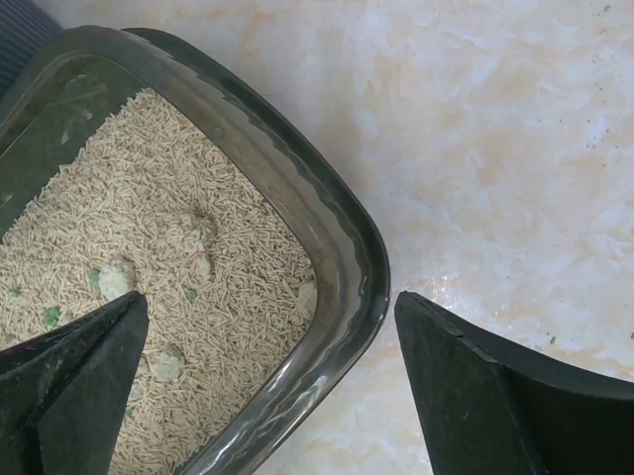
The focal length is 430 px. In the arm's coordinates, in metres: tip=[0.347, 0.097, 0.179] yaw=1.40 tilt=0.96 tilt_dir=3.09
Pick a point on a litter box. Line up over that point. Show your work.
Litter box: at (353, 266)
Where the gripper would land: (311, 287)
Offset right in the picture ~ 0.027 m
Offset up in the picture ~ 0.013 m
Picture right, in the arm's axes = (cos(yaw), sin(yaw)) = (cos(1.40), sin(1.40)) = (0.170, 0.985)
Picture up, in the arm's axes = (-sin(yaw), cos(yaw)) = (-0.985, 0.170)
Move = offset right * picture right + offset up * picture up = 0.027 * (0.170, 0.985) + 0.013 * (-0.985, 0.170) = (-0.008, 0.029) m
Goal = tip + move = (0.347, 0.097) + (-0.008, 0.029) = (0.339, 0.126) m
Distance to move = sqrt((-0.008)**2 + 0.029**2) = 0.030 m
Lined up already (within 0.02 m)? 0.030 >= 0.02, so no
